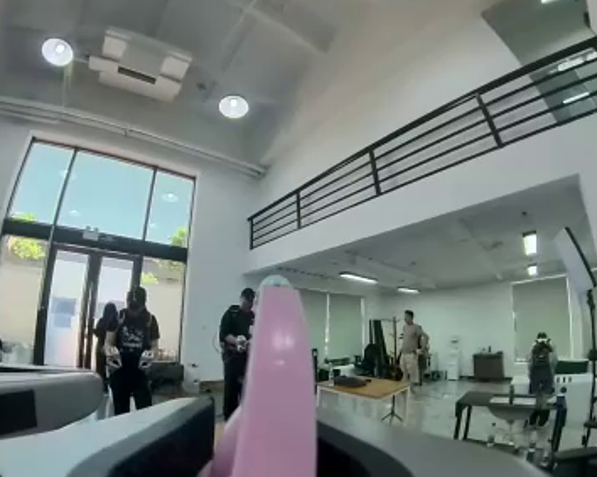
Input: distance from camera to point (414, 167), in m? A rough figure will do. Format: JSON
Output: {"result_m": 2.9}
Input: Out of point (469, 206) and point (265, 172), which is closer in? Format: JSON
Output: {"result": "point (469, 206)"}
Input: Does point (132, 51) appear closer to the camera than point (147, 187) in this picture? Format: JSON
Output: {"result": true}
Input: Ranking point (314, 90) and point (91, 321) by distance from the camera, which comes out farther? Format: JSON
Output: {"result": "point (314, 90)"}
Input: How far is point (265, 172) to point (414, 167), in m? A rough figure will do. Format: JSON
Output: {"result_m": 3.3}
